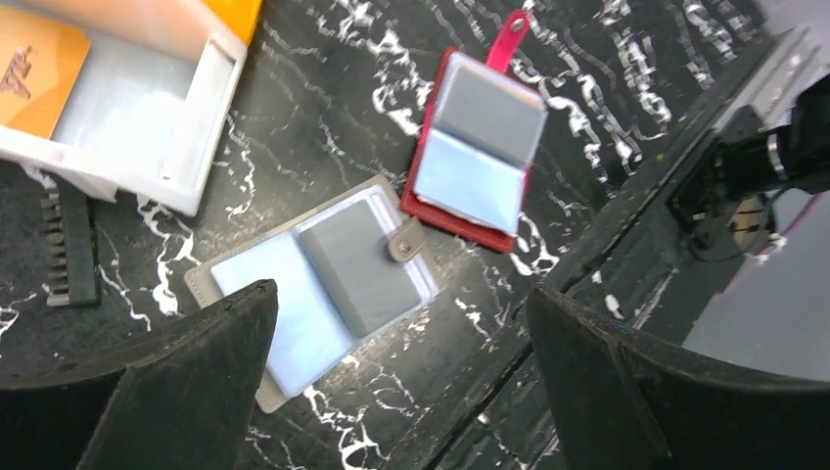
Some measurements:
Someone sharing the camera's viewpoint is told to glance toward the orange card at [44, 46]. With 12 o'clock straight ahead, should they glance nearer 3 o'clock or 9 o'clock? 9 o'clock
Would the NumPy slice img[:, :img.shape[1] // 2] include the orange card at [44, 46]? yes
